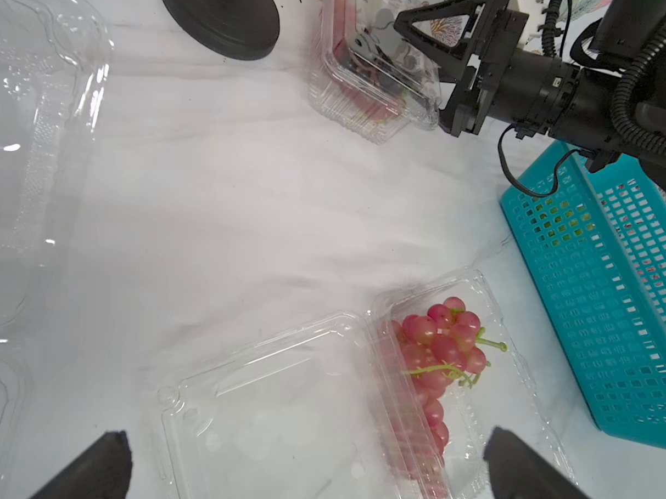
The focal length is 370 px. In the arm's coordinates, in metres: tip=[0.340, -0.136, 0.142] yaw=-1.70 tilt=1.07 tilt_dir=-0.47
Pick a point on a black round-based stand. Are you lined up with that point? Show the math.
Black round-based stand: pixel (218, 0)
Going straight down, the gripper lands at: (182, 457)
Gap right in the image ≈ -0.030 m (as if seen from straight overhead; perspective puts the point's pixel right of the landing spot)
Gap up in the image ≈ 0.322 m
Image right, in the arm's axes = (cos(yaw), sin(yaw)) = (cos(-1.70), sin(-1.70)) = (-0.129, -0.992)
Image up, in the arm's axes = (-sin(yaw), cos(yaw)) = (0.992, -0.129)
Move = gap right · image right + gap up · image up = -0.030 · (-0.129, -0.992) + 0.322 · (0.992, -0.129) = (0.323, -0.012) m
Target = tip + move = (0.340, -0.136) + (0.323, -0.012) = (0.663, -0.148) m
Distance to move = √(0.323² + (-0.012)²) = 0.323 m
Lined up (within 0.02 m)? 0.323 ≥ 0.02, so no
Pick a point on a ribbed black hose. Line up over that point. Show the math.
Ribbed black hose: pixel (624, 126)
Going straight down, the gripper lands at: (182, 457)
Gap right in the image ≈ 0.232 m
Gap up in the image ≈ 0.192 m
Image right, in the arm's axes = (cos(yaw), sin(yaw)) = (cos(-1.70), sin(-1.70)) = (-0.129, -0.992)
Image up, in the arm's axes = (-sin(yaw), cos(yaw)) = (0.992, -0.129)
Move = gap right · image right + gap up · image up = 0.232 · (-0.129, -0.992) + 0.192 · (0.992, -0.129) = (0.161, -0.255) m
Target = tip + move = (0.340, -0.136) + (0.161, -0.255) = (0.501, -0.391) m
Distance to move = √(0.161² + (-0.255)²) = 0.302 m
Lined up before the move (within 0.02 m)? 0.302 ≥ 0.02, so no
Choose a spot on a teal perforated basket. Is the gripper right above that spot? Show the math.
Teal perforated basket: pixel (664, 366)
Going straight down, the gripper lands at: (182, 457)
Gap right in the image ≈ 0.398 m
Gap up in the image ≈ 0.068 m
Image right, in the arm's axes = (cos(yaw), sin(yaw)) = (cos(-1.70), sin(-1.70)) = (-0.129, -0.992)
Image up, in the arm's axes = (-sin(yaw), cos(yaw)) = (0.992, -0.129)
Move = gap right · image right + gap up · image up = 0.398 · (-0.129, -0.992) + 0.068 · (0.992, -0.129) = (0.016, -0.404) m
Target = tip + move = (0.340, -0.136) + (0.016, -0.404) = (0.356, -0.540) m
Distance to move = √(0.016² + (-0.404)²) = 0.404 m
Lined up (within 0.02 m)? 0.404 ≥ 0.02, so no
